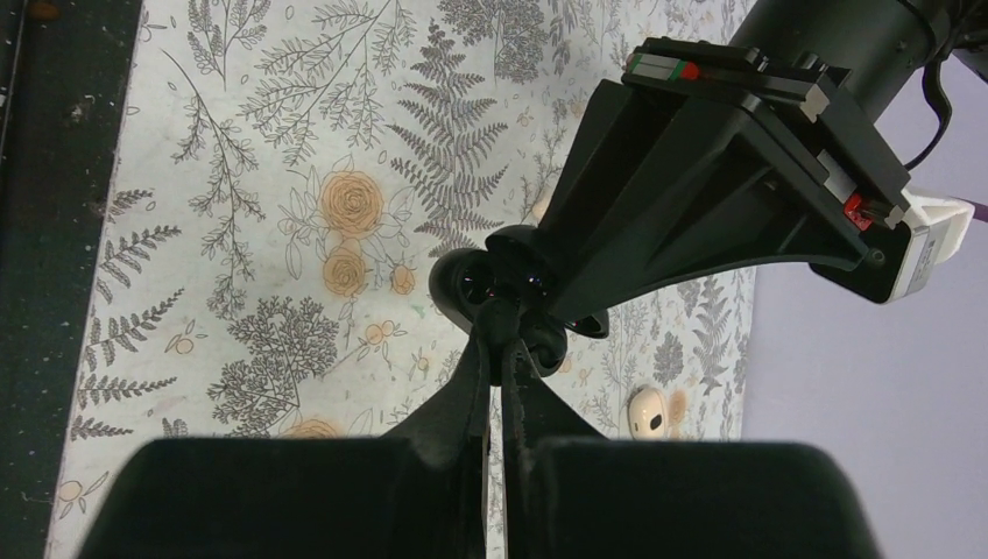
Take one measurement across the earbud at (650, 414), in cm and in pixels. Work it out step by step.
Physical size ≈ 3.8 cm
Edge pixels: (628, 414), (665, 414)
Apparent size = 665 - 628 = 37 px
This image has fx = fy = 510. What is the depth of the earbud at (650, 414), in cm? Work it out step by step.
Distance = focal length × physical size / apparent size = 510 × 3.8 / 37 = 52.4 cm
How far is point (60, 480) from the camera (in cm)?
21.5
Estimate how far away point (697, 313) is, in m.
0.582
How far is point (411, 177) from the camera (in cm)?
32.5
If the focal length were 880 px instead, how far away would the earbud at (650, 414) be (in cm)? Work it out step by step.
Distance = focal length × physical size / apparent size = 880 × 3.8 / 37 = 90.4 cm
